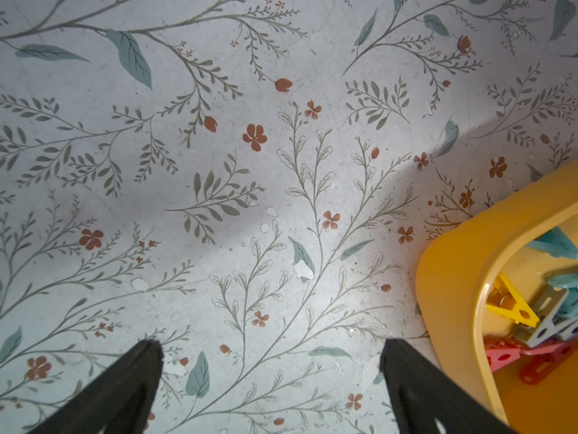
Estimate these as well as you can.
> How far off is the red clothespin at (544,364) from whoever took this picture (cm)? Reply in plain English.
Depth: 19.8 centimeters.
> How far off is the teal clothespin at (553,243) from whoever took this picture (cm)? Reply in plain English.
Depth: 18.7 centimeters.
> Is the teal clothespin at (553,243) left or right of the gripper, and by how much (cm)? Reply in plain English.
21.0 centimeters to the right, roughly.
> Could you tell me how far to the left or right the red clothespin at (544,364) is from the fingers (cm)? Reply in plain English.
Roughly 21.4 centimeters to the right for the red clothespin at (544,364).
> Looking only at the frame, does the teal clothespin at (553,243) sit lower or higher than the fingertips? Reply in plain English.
In the frame, the teal clothespin at (553,243) appears higher than the fingertips.
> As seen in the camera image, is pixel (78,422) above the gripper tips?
No.
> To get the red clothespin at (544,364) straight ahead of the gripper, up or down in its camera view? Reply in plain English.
Move the hand down.
